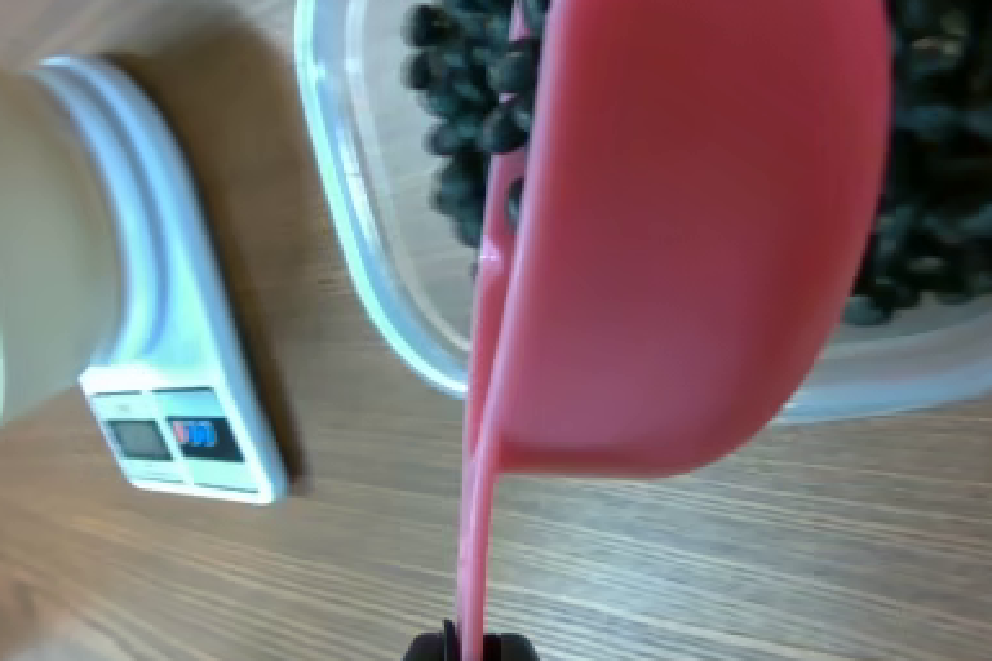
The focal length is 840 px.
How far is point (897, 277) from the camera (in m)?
0.138
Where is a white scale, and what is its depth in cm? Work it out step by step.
Location: (164, 383)
Edges: (65, 57), (205, 498)
Size in pixels = √((205 − 65)² + (498 − 57)²) = 463 px
True size ≈ 21.6 cm
Depth = focal length × true size ÷ size in pixels = 840 × 21.6 ÷ 463 = 39.2 cm
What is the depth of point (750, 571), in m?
0.244
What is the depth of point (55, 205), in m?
0.321
